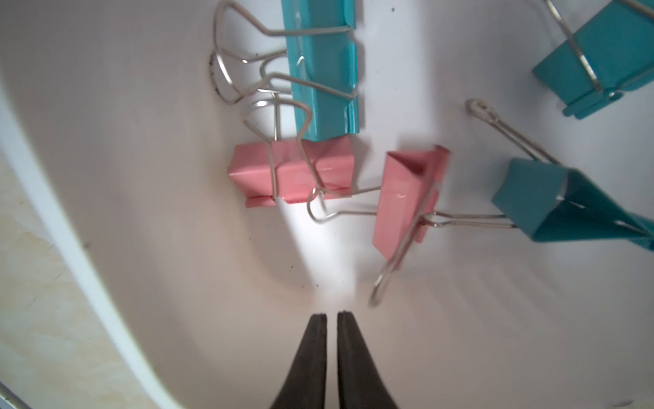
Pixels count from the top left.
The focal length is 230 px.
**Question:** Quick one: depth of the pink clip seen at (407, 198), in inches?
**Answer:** 3.8in.

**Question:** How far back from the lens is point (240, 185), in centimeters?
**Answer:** 10.0cm.

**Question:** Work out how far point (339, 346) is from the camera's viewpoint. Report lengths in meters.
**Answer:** 0.075m.

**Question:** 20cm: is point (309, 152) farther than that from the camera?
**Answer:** No.

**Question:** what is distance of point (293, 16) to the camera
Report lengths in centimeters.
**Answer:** 7.7cm.

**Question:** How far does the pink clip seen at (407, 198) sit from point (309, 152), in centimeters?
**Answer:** 4.5cm.

